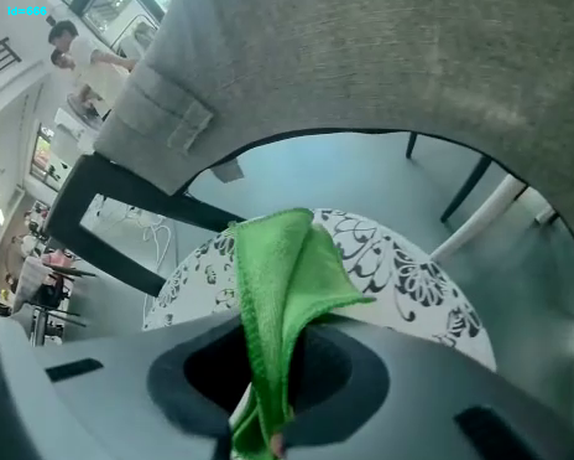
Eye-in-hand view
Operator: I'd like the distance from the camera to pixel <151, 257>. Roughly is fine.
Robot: 101 centimetres
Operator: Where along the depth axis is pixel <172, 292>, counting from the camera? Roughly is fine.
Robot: 22 centimetres
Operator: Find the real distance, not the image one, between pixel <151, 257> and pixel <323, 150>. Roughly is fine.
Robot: 119 centimetres
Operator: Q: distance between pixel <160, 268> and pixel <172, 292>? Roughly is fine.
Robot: 92 centimetres
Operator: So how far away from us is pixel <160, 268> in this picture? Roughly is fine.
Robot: 93 centimetres
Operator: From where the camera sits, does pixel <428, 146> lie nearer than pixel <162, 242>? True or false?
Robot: true
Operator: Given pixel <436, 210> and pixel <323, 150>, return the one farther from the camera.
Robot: pixel <323, 150>
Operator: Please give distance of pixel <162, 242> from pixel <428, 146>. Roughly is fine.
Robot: 147 centimetres
